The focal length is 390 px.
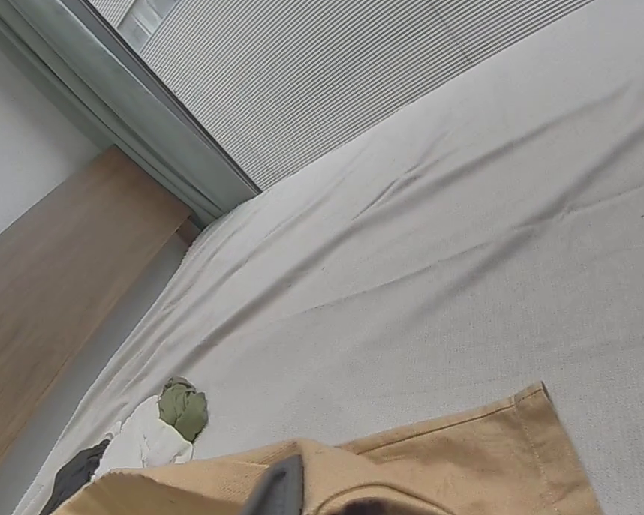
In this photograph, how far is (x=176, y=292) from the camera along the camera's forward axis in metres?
1.024

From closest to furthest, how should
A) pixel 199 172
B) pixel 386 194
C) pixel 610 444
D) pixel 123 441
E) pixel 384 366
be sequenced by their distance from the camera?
pixel 610 444 → pixel 384 366 → pixel 123 441 → pixel 386 194 → pixel 199 172

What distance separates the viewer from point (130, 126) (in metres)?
1.170

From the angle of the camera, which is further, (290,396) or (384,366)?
(290,396)

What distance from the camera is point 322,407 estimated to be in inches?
13.88

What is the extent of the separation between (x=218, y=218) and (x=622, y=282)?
130.0 centimetres

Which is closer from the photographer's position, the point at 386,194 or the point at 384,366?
the point at 384,366

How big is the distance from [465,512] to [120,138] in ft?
4.505

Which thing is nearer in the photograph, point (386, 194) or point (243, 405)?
point (243, 405)

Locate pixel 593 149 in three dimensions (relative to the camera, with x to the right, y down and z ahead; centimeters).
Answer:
(27.9, -11.0, 34.4)

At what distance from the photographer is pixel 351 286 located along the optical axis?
47.1 cm

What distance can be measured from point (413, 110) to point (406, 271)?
574 mm

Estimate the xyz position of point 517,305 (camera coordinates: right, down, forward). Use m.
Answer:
(0.155, 0.038, 0.289)

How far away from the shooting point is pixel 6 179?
3.240 feet

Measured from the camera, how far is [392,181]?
62.5 centimetres

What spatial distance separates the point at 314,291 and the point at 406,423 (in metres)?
0.268

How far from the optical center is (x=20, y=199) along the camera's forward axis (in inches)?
39.62

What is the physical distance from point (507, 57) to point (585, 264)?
0.637 meters

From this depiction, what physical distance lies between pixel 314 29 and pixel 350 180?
20.67 inches

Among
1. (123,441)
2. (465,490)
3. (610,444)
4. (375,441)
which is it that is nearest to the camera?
(610,444)

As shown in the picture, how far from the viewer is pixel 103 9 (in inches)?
42.56

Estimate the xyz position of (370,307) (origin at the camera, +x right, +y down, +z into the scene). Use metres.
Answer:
(0.052, 0.054, 0.416)

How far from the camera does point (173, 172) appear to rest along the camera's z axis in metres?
1.273
